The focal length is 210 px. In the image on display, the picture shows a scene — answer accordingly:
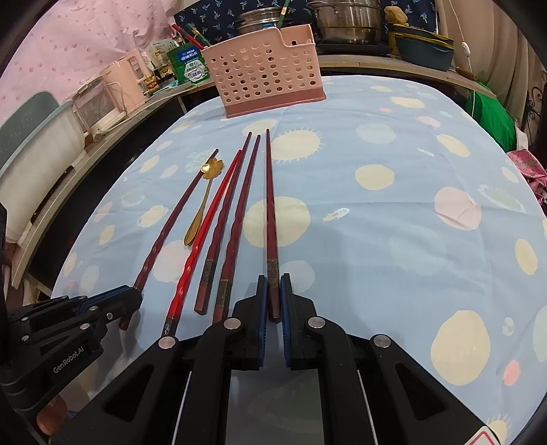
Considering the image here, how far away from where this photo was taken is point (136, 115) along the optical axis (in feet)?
1.407

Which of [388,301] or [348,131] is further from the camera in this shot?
[348,131]

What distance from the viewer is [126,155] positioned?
55.3 cm

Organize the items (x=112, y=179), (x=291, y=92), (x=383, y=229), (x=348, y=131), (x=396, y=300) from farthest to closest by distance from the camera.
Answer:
(x=112, y=179), (x=291, y=92), (x=348, y=131), (x=383, y=229), (x=396, y=300)

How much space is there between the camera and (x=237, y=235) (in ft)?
0.525

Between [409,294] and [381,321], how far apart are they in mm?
24

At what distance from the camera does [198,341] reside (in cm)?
6.7

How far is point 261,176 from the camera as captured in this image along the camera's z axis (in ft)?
0.663

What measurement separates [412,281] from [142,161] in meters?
0.446

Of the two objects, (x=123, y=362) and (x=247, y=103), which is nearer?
(x=123, y=362)

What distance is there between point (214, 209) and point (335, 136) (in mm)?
154

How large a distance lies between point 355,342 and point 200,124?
43.5 centimetres

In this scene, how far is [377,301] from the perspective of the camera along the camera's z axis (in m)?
0.106

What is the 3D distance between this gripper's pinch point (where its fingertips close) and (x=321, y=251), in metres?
0.037

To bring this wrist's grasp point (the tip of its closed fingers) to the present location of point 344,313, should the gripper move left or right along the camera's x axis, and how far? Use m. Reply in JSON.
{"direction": "right", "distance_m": 0.038}

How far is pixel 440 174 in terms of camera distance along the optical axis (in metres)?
0.146

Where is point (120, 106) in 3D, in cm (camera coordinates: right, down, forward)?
(-57.3, -45.8, 52.8)

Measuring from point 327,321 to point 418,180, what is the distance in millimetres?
148

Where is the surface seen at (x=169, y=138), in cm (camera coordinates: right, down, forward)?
(-22.2, -19.3, 37.7)

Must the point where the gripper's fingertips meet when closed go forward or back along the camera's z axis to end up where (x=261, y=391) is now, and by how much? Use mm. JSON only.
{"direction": "back", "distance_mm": 40}

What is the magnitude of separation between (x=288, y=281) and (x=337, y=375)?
6.6 centimetres

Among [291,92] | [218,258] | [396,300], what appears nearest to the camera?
[396,300]

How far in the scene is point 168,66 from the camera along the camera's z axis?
0.713 metres

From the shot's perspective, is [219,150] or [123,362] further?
[219,150]

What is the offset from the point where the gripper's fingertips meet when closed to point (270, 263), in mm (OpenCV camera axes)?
(-4, -15, 8)

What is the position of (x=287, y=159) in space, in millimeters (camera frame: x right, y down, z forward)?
(13, -72, 209)

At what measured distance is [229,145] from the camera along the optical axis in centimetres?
26.5
